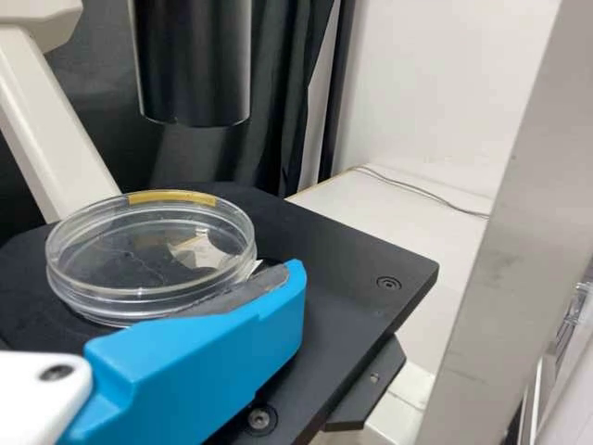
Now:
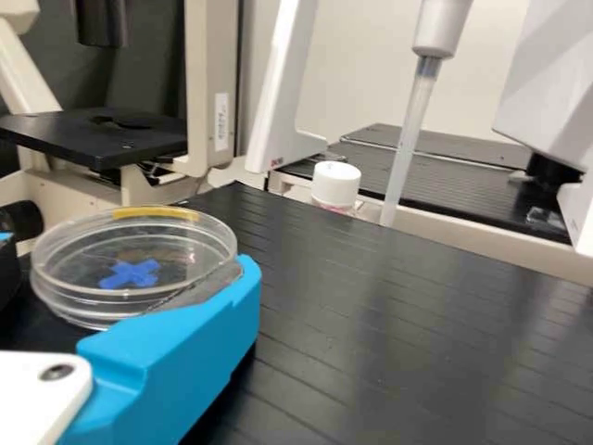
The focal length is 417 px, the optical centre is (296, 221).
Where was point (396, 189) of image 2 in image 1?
out of view
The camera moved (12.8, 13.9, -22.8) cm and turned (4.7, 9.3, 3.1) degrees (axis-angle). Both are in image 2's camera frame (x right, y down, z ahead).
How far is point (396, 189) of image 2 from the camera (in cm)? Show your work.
In image 1: out of view, so can't triangulate
Depth ≈ 33.8 cm
